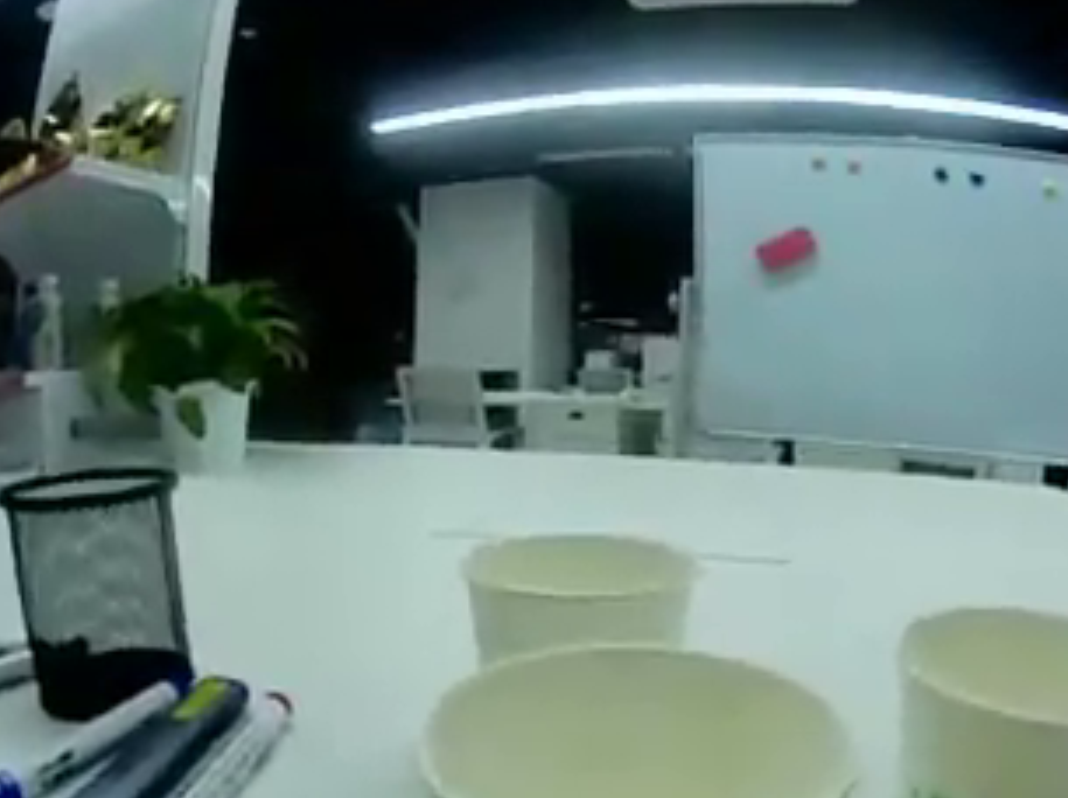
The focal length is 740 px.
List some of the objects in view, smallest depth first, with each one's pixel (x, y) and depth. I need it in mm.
- white paper cup: [526, 596], 192 mm
- black mesh pen holder: [96, 554], 247 mm
- green potted plant: [190, 355], 933 mm
- white cabinet: [579, 428], 3354 mm
- office chair: [446, 407], 3558 mm

